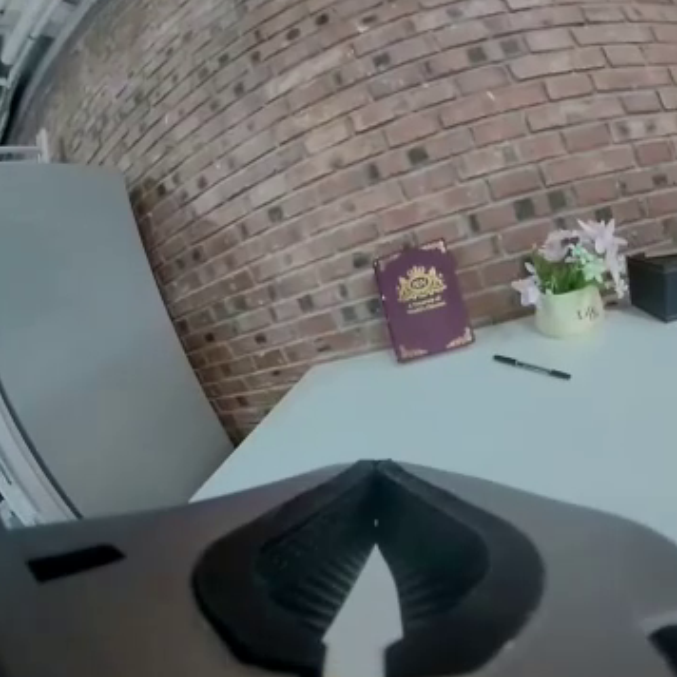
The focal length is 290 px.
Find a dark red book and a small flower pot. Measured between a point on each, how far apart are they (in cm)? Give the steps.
Dark red book: pixel (419, 290), depth ≈ 56.4 cm
Small flower pot: pixel (563, 316), depth ≈ 44.0 cm
Gap in the image plane ≈ 24.0 cm
Depth gap = 56.4 - 44.0 = 12.4 cm
Straight-line distance = √(gap in the image plane² + depth gap²) = √(24.0² + 12.4²) = 27.0 cm
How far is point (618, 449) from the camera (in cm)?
21.5
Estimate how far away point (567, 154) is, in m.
0.494
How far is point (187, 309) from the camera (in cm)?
80.0
